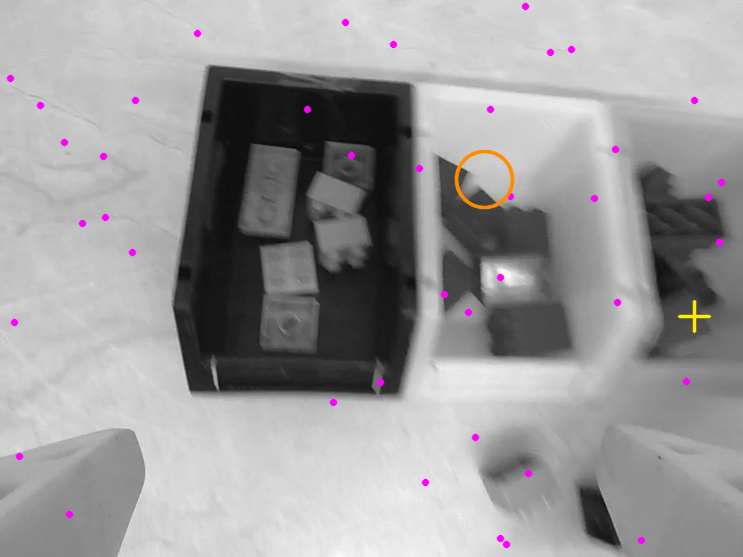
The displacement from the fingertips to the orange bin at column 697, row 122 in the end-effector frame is 21.4cm to the right, 3.6cm up and 23.8cm forward.
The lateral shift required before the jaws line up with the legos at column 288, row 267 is 4.8cm to the left.
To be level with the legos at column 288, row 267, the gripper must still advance 19.4cm.
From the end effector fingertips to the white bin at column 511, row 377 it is 19.4cm.
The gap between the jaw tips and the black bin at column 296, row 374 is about 16.6cm.
